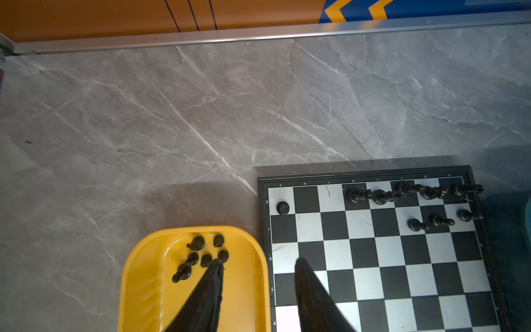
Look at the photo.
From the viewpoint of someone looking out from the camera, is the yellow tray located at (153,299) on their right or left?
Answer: Left
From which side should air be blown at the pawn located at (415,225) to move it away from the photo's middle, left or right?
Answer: Left
